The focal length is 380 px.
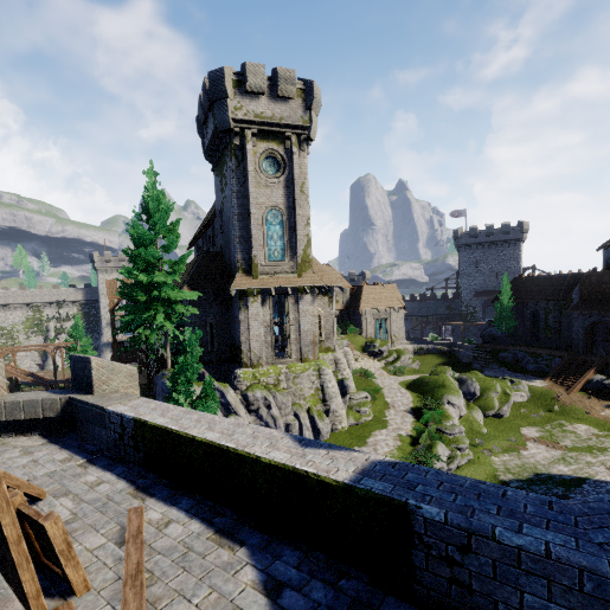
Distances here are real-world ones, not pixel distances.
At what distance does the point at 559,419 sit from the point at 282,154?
1275 inches

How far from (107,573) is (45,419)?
21.7 ft

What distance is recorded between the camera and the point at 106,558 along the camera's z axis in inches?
185

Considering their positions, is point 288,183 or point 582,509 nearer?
point 582,509

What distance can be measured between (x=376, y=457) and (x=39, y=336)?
86596mm

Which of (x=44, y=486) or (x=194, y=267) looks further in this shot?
(x=194, y=267)

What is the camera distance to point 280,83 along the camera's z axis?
26.2 meters

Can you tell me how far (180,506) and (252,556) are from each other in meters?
1.79

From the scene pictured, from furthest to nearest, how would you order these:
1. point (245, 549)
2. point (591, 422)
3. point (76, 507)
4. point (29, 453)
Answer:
point (591, 422) → point (29, 453) → point (76, 507) → point (245, 549)

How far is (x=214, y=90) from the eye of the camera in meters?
25.0

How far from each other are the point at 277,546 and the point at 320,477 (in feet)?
3.86

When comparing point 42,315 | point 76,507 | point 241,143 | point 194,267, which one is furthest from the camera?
point 42,315

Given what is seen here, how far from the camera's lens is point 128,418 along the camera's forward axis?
295 inches

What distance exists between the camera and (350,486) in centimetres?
447

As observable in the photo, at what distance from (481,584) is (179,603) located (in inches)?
124

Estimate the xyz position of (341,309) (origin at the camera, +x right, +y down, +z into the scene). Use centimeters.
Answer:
(488, 70, 5281)

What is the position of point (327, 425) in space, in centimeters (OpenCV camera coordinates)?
(148, 845, 2630)

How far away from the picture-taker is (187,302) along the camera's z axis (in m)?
28.5

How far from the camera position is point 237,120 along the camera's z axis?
83.9 feet

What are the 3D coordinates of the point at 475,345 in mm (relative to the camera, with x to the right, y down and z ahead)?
(23424, 5646, 53929)

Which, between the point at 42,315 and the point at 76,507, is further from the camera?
the point at 42,315

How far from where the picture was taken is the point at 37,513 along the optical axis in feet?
13.6

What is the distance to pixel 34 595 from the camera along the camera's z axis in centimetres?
360
